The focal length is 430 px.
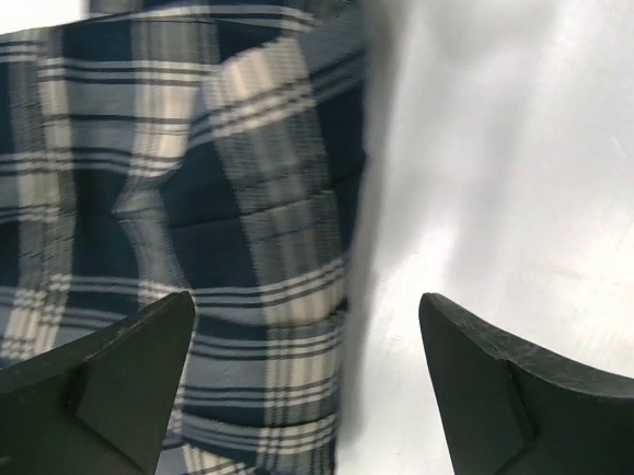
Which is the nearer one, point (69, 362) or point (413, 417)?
point (69, 362)

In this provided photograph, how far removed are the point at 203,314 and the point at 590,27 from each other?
0.212 m

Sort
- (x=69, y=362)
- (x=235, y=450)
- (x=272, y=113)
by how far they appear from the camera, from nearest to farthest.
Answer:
(x=69, y=362), (x=272, y=113), (x=235, y=450)

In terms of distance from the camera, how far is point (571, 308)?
196 millimetres

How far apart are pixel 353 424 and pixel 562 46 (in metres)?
0.223

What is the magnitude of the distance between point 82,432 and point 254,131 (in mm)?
130

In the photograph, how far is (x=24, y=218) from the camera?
0.236 metres

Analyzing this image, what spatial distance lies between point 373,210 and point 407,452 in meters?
0.142

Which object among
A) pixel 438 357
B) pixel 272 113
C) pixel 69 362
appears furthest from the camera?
pixel 272 113

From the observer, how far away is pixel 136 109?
0.225m

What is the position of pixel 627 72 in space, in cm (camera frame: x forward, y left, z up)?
(17.4, -12.7, 6.7)

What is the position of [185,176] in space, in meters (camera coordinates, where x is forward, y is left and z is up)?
(0.190, 0.058, 0.027)

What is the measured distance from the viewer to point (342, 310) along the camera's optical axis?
22.0cm

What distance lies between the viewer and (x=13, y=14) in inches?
12.30

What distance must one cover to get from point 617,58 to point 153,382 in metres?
0.210

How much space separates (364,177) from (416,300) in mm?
70

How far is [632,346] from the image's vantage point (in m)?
0.188

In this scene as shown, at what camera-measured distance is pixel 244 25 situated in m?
0.205

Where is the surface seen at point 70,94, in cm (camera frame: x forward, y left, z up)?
(22.7, 12.9, 7.5)

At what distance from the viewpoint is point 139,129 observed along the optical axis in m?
0.226

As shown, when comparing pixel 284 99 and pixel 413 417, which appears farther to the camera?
pixel 413 417

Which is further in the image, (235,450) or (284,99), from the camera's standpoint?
(235,450)

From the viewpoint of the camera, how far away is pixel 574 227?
19.1 cm
